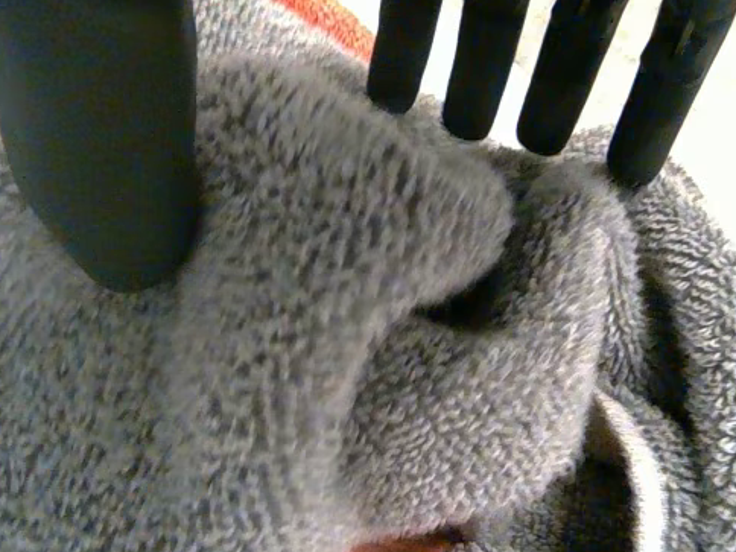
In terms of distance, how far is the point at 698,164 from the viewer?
1.918 ft

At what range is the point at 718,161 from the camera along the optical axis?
57.3cm

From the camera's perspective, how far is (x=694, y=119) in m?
0.575

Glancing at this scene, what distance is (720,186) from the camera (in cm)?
57.9
